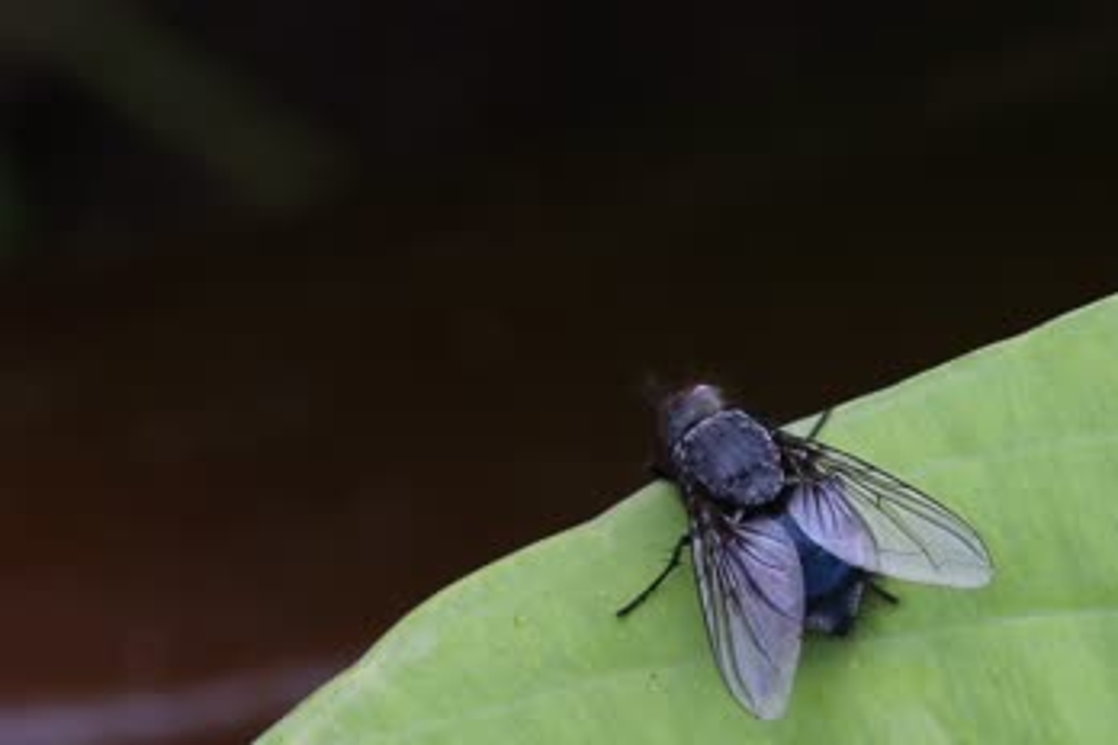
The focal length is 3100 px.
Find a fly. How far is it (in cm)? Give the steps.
Location: (791, 537)
Opposite edges: (660, 473), (978, 586)
Size in pixels = √((978 - 660)² + (586 - 473)²) = 337 px
True size ≈ 1.3 cm
Depth = focal length · true size / size in pixels = 3100 · 1.3 / 337 = 12.0 cm
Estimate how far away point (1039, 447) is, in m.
0.107
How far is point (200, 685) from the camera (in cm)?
16.7
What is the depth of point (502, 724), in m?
0.106
